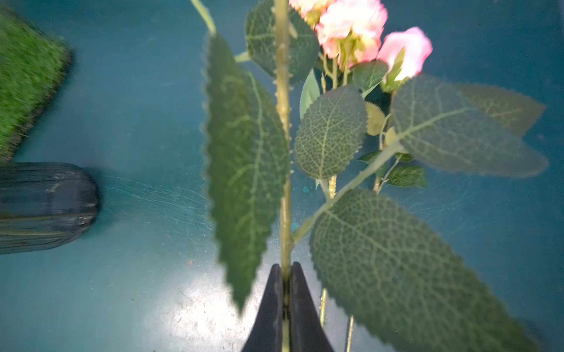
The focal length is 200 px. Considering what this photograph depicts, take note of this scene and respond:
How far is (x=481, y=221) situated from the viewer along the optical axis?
227mm

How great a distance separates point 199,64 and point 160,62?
0.06 metres

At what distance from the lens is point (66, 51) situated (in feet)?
1.02

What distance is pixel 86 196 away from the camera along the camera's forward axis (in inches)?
10.42

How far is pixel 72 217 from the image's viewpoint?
253 mm

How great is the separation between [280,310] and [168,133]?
0.28m

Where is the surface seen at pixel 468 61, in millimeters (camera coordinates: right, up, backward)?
(239, 128, -251)

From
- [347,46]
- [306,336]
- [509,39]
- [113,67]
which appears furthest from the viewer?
[113,67]

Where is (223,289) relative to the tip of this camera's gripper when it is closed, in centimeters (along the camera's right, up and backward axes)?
(-7.3, -8.9, -15.1)

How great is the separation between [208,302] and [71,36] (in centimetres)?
43.9

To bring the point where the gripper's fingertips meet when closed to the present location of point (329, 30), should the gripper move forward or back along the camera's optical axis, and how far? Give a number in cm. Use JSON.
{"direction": "forward", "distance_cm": 11.0}

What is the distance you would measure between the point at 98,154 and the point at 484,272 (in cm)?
51.4

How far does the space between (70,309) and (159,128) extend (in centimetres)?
25.5

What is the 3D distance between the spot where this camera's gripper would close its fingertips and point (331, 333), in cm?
19.2

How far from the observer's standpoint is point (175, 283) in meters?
0.25

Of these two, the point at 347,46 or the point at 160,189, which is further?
the point at 160,189

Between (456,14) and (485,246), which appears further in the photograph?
(456,14)

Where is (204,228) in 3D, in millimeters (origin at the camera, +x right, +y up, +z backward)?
(-101, -72, -259)

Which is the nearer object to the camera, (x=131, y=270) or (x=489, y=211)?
(x=489, y=211)

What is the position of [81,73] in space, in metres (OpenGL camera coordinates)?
(-0.312, 0.139, -0.307)

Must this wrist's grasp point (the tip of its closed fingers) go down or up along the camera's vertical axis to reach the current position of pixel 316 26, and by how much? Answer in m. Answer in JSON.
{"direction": "up", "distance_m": 0.195}

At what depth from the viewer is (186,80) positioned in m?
0.29

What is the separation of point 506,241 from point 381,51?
24.4 centimetres

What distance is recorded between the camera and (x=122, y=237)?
268 mm

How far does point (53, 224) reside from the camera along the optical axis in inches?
9.46

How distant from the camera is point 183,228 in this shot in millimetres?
261

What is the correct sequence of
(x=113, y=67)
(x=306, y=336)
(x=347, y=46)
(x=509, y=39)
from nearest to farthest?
(x=306, y=336), (x=347, y=46), (x=509, y=39), (x=113, y=67)
